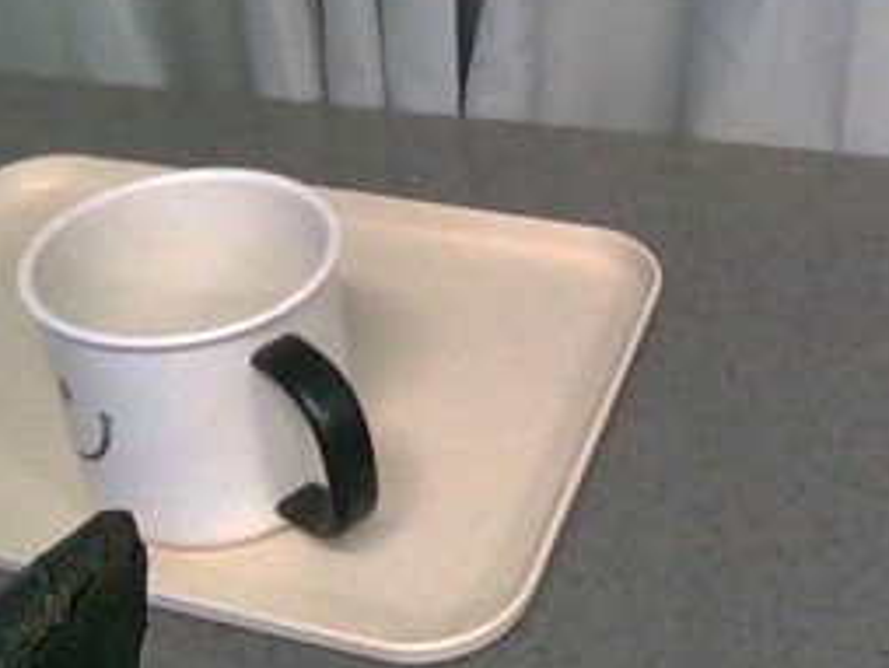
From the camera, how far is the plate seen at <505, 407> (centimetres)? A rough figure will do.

From where the picture was taken, the plate seen at <505, 407> is about 50 centimetres away.

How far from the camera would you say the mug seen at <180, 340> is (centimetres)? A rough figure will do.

The mug seen at <180, 340> lies at roughly 39 centimetres from the camera.

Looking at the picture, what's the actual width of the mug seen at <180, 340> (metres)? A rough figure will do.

The true width of the mug seen at <180, 340> is 0.09 metres.

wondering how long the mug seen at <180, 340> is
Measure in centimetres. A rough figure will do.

The maximum extent of the mug seen at <180, 340> is roughly 12 centimetres.

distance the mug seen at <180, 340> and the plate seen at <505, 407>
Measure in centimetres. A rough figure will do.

A string stretched from the mug seen at <180, 340> to the plate seen at <505, 407> would measure 14 centimetres.

